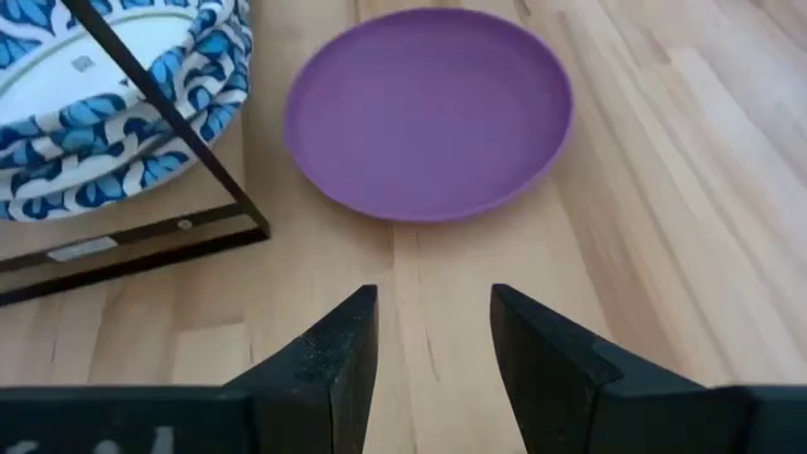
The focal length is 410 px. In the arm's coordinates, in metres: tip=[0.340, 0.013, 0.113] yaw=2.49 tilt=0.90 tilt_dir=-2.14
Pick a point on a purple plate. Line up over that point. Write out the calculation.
Purple plate: pixel (430, 105)
Going straight down, the gripper lands at: (444, 384)
Gap right in the image ≈ 0.000 m
Gap up in the image ≈ 0.196 m
Image right, in the arm's axes = (cos(yaw), sin(yaw)) = (cos(2.49), sin(2.49)) = (-0.795, 0.606)
Image up, in the arm's axes = (-sin(yaw), cos(yaw)) = (-0.606, -0.795)
Move = gap right · image right + gap up · image up = 0.000 · (-0.795, 0.606) + 0.196 · (-0.606, -0.795) = (-0.119, -0.156) m
New position = tip + move = (0.340, 0.013) + (-0.119, -0.156) = (0.221, -0.143) m
Length of the move = √((-0.119)² + (-0.156)²) = 0.196 m
Already lined up (within 0.02 m)? 0.196 ≥ 0.02, so no
